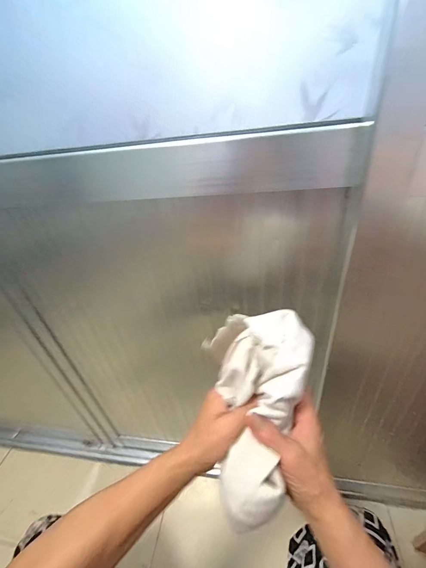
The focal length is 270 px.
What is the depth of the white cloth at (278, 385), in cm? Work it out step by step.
Edges: (236, 313), (264, 524)
Physical size ≈ 22.1 cm
Size in the image = sqrt((264 - 236)^2 + (524 - 313)^2) = 213 px
Distance = focal length * physical size / size in the image = 270 * 22.1 / 213 = 28.0 cm
